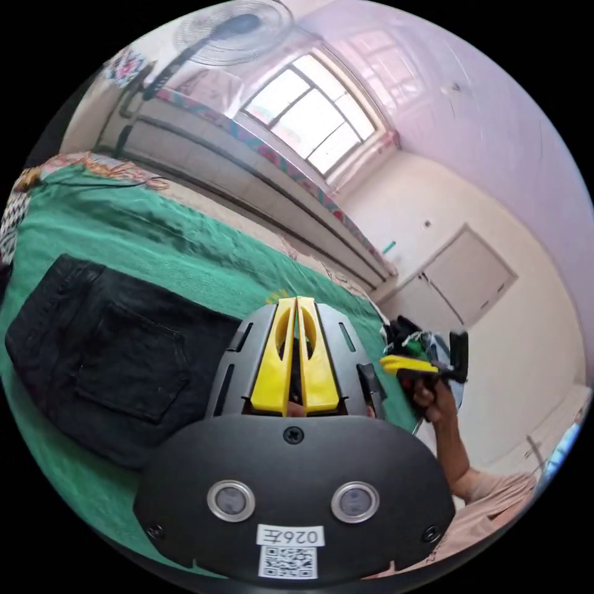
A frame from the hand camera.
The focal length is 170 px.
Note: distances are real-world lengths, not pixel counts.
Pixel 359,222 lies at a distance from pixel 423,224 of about 1313 millimetres.
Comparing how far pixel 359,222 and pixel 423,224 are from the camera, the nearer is pixel 423,224.
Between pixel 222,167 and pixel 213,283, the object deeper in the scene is pixel 222,167.
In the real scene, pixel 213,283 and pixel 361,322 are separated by 794 millimetres, point to point.
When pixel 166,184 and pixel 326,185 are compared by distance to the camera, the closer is pixel 166,184.
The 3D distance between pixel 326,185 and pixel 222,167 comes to 3100 millimetres.
